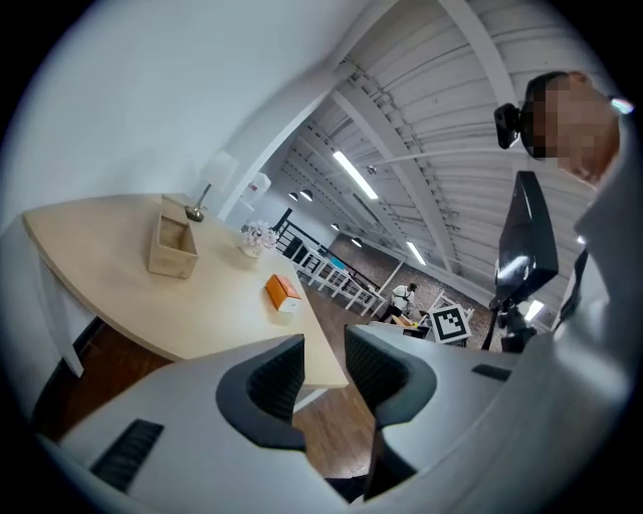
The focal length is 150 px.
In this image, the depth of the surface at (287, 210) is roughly 4.481 meters.
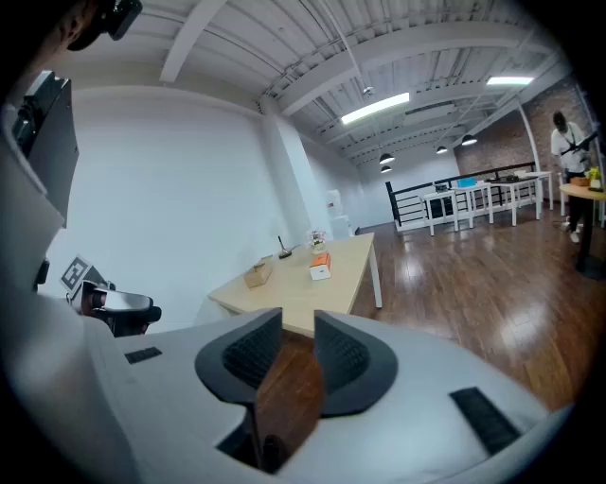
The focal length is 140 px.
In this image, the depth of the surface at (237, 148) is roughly 1.343 meters.
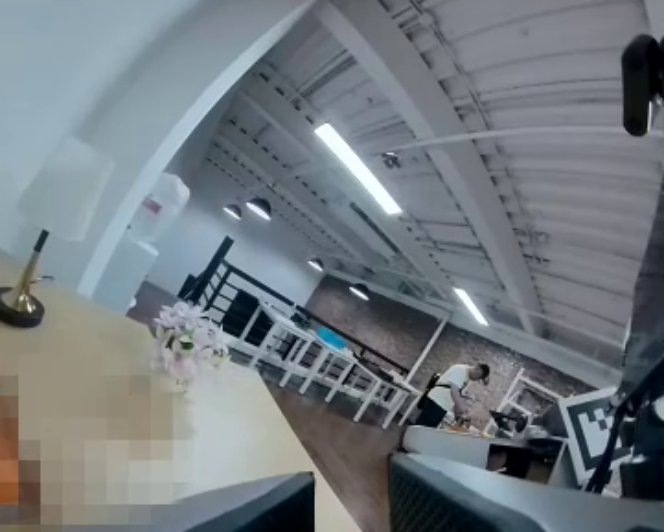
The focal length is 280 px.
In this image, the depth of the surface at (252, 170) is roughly 5.133 meters.
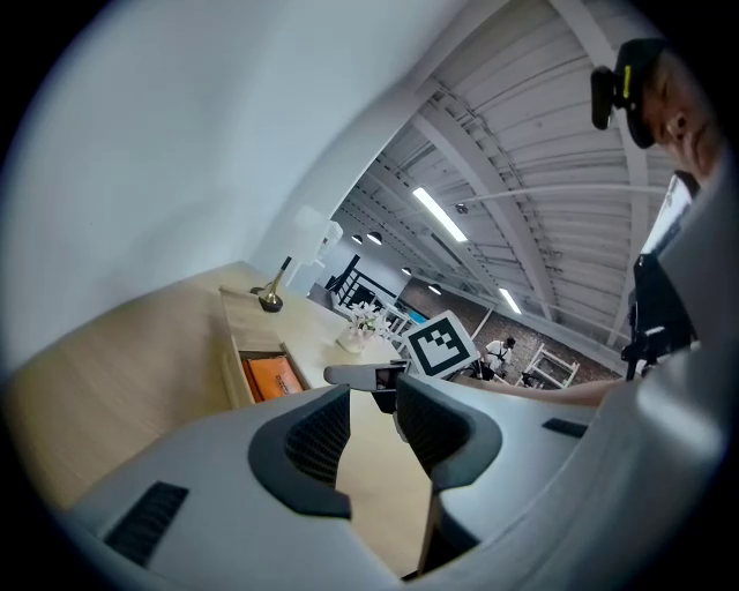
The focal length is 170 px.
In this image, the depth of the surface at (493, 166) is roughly 1.566 meters.
